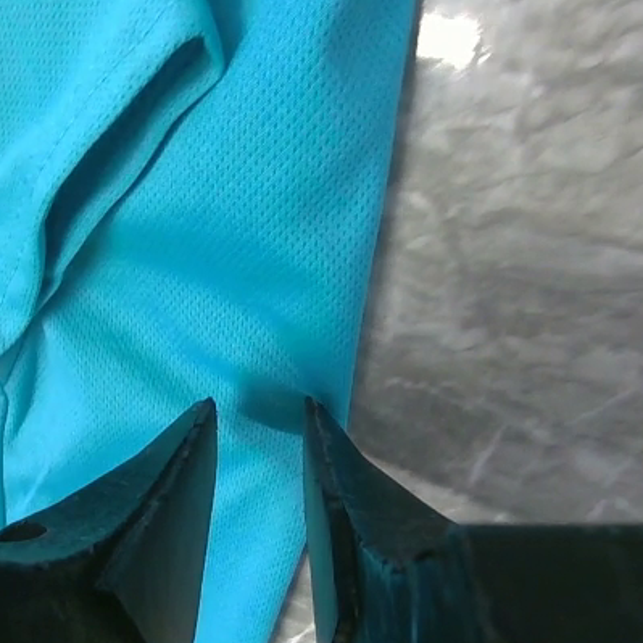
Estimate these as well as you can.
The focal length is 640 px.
Operator: Looking at the image, is the teal cloth at (x=76, y=189) situated on the gripper's left or right?
Robot: Left, no doubt.
Operator: What depth would a depth sensor at the camera report for the teal cloth at (x=76, y=189)? (Unit: cm)
Robot: About 14.4 centimeters from the camera.
